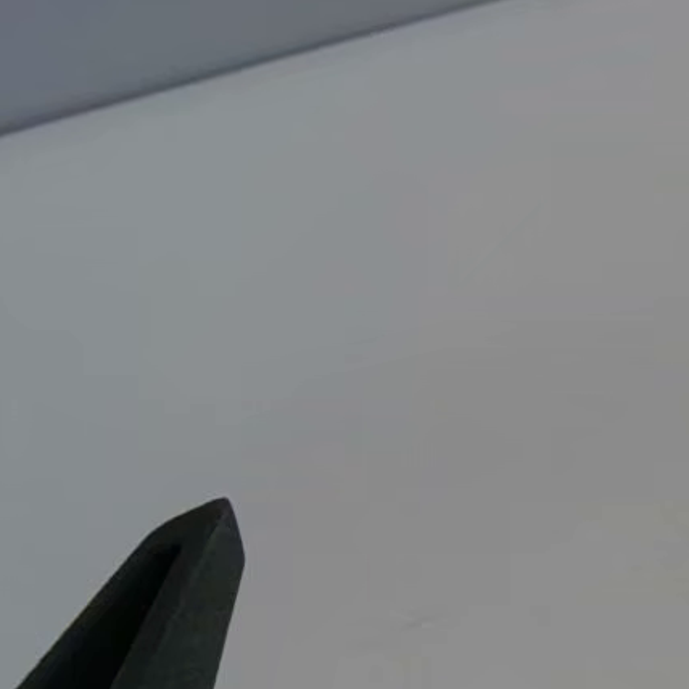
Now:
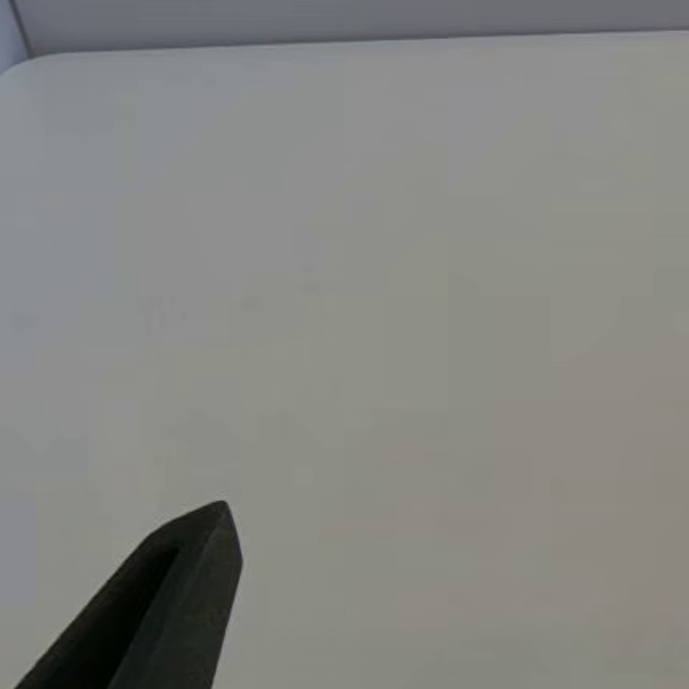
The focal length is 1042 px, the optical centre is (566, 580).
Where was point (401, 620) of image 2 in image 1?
out of view
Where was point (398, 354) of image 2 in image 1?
[292, 616]
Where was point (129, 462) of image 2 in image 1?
out of view
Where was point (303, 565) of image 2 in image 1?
out of view
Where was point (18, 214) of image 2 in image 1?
out of view
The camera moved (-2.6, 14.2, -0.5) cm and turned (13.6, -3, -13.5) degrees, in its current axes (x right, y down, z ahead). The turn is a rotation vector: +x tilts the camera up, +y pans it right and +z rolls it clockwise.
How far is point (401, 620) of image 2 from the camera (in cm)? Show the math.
Same point in image 1: out of view, so can't triangulate
Estimated depth ≈ 24.3 cm
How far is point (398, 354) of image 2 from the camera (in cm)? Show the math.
Same point in image 1: (292, 616)
Lens distortion: small
With the camera's turn undone = (292, 616) rotated by (-13.6, 3, 13.5) degrees = (312, 805)
Disparity in y = 805 - 354 = 451 px
Pixels from centre = 805 - 580 = 225 px
Depth = (focal length * move down - pixels from centre * move ahead) / disparity = (1042 * 14.2 - 225 * (-0.5)) / 451 = (14796.4 - (-112.5)) / 451 = 14908.9 / 451 = 33.1 cm
